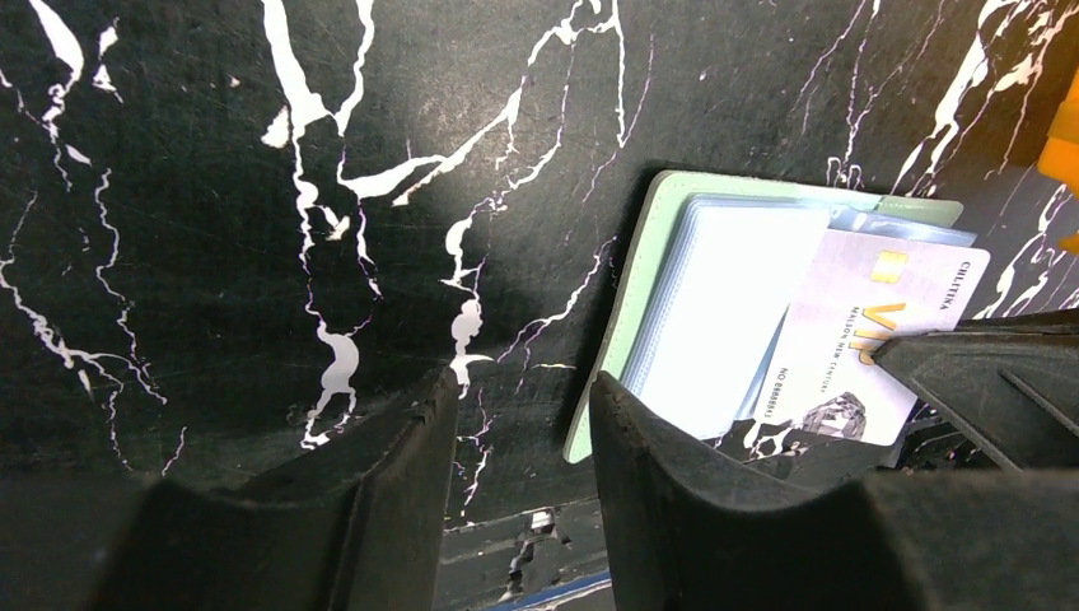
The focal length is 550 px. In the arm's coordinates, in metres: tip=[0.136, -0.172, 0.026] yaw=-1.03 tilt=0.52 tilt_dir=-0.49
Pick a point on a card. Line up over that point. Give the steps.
Card: pixel (890, 287)
Where the gripper would land: (501, 348)
Error right in the image ≈ 0.132 m
Error up in the image ≈ 0.001 m
Image right, in the arm's axes = (cos(yaw), sin(yaw)) = (cos(-1.03), sin(-1.03)) = (0.515, -0.857)
Image up, in the arm's axes = (-sin(yaw), cos(yaw)) = (0.857, 0.515)
Move = error right * image right + error up * image up = 0.132 * (0.515, -0.857) + 0.001 * (0.857, 0.515) = (0.069, -0.113) m
Goal = tip + move = (0.136, -0.172) + (0.069, -0.113) = (0.205, -0.285) m
Length of the move = sqrt(0.069^2 + (-0.113)^2) = 0.132 m
Lined up to begin with (within 0.02 m)? 0.132 >= 0.02, so no
